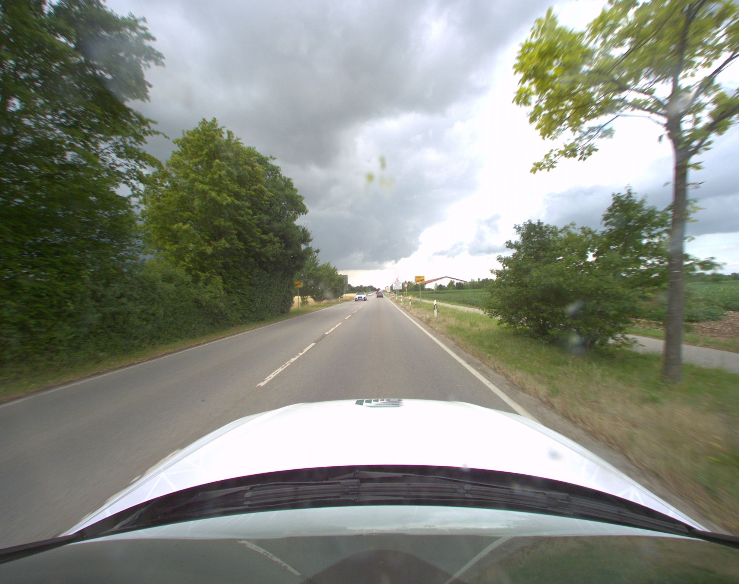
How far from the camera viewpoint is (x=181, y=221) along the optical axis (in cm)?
1289

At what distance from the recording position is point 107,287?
8.05 metres

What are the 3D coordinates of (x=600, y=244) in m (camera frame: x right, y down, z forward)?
(4.16, -0.85, 5.10)

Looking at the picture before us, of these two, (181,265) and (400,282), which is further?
(400,282)

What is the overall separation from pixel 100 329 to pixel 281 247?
991 centimetres

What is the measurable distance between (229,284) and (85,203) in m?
7.05

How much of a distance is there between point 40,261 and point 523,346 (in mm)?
11302

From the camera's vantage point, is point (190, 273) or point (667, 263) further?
point (190, 273)

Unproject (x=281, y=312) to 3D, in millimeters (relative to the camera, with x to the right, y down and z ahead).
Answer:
(-7110, 1597, 23513)

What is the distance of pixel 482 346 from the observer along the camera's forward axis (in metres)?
7.01

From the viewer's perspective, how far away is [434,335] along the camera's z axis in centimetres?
990

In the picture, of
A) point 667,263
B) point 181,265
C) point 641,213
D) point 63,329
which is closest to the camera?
point 667,263

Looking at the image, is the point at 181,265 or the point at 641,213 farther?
the point at 181,265

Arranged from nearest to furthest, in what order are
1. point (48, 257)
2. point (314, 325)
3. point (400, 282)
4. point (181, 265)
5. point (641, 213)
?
point (641, 213) < point (48, 257) < point (181, 265) < point (314, 325) < point (400, 282)

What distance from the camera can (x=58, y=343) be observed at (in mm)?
7083

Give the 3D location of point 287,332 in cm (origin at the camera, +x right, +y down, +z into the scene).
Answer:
(-334, 165, 1188)

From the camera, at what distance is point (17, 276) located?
6.65 m

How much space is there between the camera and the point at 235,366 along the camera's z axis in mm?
6321

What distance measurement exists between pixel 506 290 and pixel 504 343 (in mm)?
1353

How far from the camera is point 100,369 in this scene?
22.1 feet

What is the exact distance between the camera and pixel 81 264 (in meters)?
7.46

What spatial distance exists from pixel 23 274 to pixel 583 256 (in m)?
12.4

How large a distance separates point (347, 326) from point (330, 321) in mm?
2995
